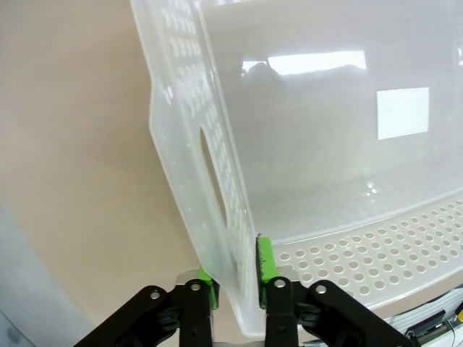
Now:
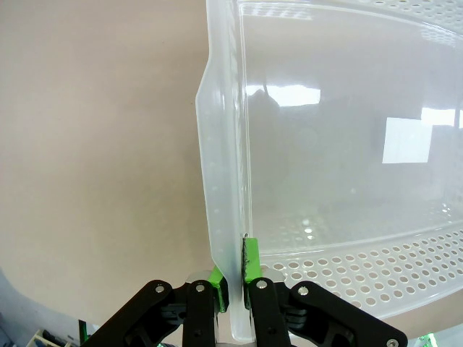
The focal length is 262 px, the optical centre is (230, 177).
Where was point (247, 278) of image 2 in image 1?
on the gripper
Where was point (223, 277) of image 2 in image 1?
on the gripper
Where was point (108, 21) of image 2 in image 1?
out of view
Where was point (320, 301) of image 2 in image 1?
on the gripper
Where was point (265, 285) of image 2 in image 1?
on the gripper
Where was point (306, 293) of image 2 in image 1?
on the gripper
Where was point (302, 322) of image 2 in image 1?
on the gripper
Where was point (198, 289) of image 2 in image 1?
on the gripper
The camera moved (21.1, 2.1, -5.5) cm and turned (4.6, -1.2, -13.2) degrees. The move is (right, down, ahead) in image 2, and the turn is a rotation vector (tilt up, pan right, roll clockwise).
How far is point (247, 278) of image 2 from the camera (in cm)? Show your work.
In image 1: it moves with the camera, so can't triangulate
Depth by eye ~ 10.7 cm
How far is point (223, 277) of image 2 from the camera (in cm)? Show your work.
In image 1: it moves with the camera, so can't triangulate
Depth by eye ~ 11.2 cm
